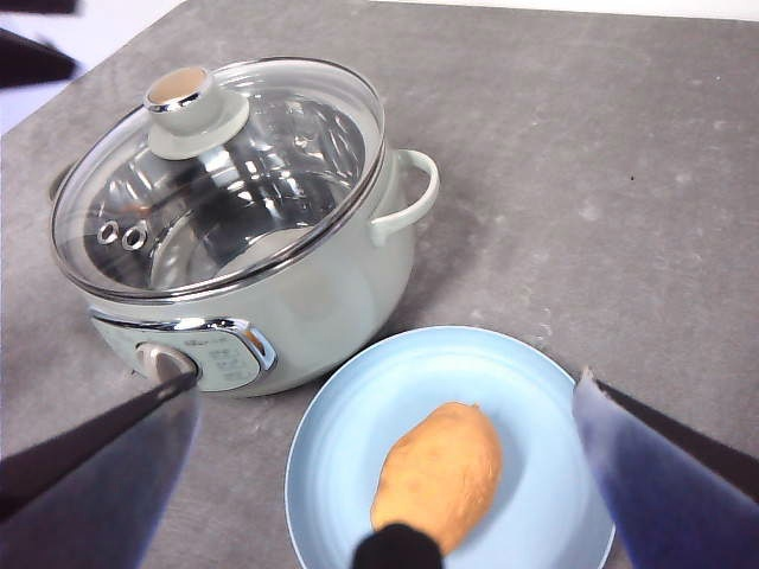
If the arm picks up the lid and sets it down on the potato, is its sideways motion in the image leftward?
no
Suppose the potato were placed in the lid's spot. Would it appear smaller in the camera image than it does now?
yes
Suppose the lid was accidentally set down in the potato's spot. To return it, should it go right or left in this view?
left
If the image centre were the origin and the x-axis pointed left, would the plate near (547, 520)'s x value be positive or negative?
negative
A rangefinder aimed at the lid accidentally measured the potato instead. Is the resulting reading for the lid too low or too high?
too low
